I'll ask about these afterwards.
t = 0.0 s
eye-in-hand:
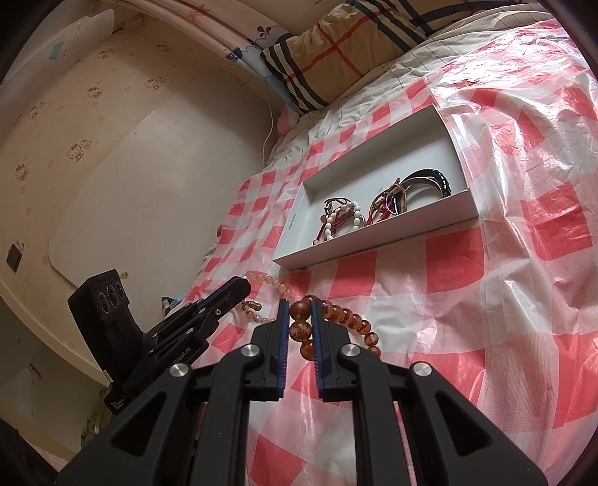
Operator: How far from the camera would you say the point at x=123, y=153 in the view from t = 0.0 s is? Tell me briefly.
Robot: Maybe 686 millimeters.
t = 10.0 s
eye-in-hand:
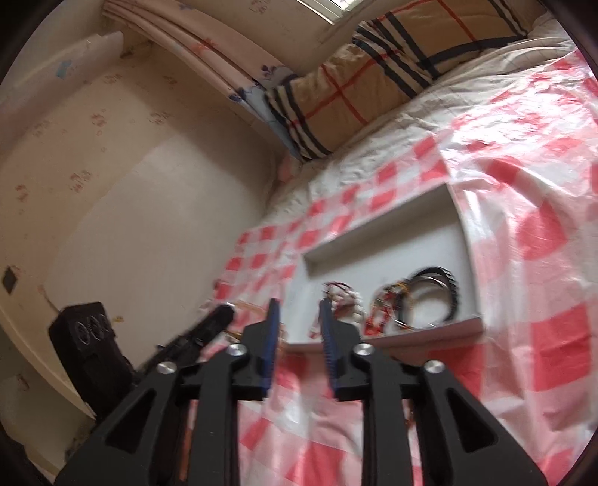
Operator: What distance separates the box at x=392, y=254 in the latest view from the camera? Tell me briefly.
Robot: About 296 millimeters from the camera.
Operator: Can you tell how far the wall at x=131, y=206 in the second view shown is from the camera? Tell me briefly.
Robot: 734 millimeters.
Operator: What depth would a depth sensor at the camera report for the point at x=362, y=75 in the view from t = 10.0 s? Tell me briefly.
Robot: About 614 millimeters from the camera.
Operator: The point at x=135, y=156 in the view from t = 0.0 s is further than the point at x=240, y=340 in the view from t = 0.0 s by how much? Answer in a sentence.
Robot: The point at x=135, y=156 in the view from t = 0.0 s is farther by 387 millimeters.
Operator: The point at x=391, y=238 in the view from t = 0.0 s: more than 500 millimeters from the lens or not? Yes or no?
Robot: no
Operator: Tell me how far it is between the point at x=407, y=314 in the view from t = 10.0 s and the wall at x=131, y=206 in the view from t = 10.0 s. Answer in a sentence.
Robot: It comes to 980 millimeters.
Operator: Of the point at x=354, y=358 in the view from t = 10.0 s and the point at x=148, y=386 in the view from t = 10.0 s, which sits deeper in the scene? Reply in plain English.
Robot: Probably the point at x=354, y=358 in the view from t = 10.0 s.
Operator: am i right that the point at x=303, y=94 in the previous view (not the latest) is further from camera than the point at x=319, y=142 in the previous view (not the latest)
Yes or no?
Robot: yes
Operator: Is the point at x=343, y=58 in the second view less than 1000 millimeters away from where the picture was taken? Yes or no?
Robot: yes
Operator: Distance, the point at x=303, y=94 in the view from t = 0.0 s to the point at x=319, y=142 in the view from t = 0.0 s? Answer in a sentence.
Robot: That's roughly 407 millimeters.
